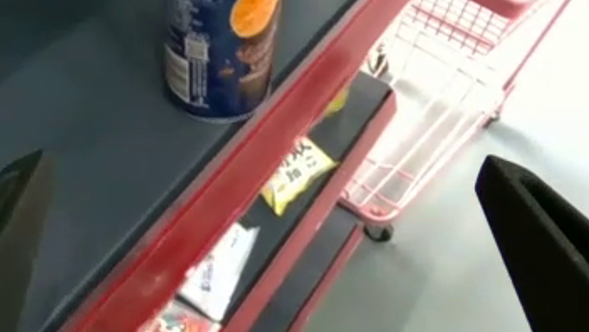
cart position in the image = column 480, row 36
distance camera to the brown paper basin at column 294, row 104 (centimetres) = not visible
